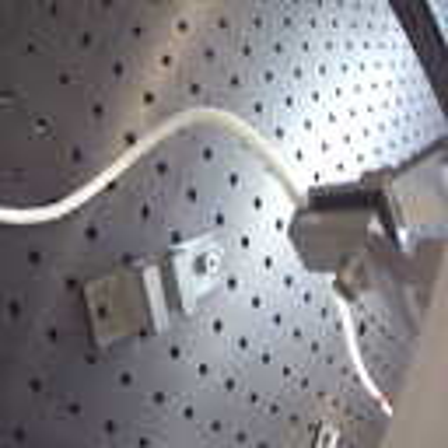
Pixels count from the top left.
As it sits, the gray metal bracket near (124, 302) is 1.1 in tall.
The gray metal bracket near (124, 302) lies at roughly 8.1 in from the camera.
